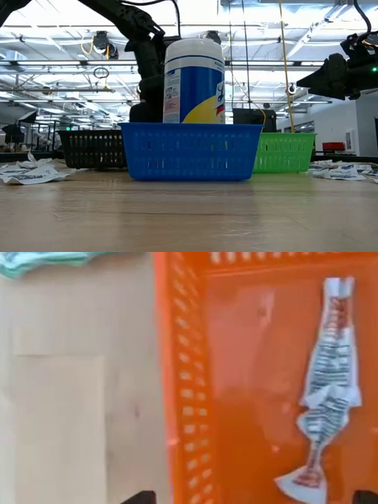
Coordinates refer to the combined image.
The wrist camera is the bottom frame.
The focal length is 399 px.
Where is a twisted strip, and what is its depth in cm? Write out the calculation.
Pixel: (323, 393)
Opposite edges: (305, 502), (352, 303)
Apparent size = √((352 - 305)² + (502 - 303)²) = 204 px
Physical size ≈ 9.5 cm
Distance = focal length × physical size / apparent size = 399 × 9.5 / 204 = 18.6 cm
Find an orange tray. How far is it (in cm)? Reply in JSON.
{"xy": [201, 456], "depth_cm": 17.3}
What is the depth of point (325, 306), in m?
0.18
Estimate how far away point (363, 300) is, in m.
0.19
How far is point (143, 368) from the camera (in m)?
0.19
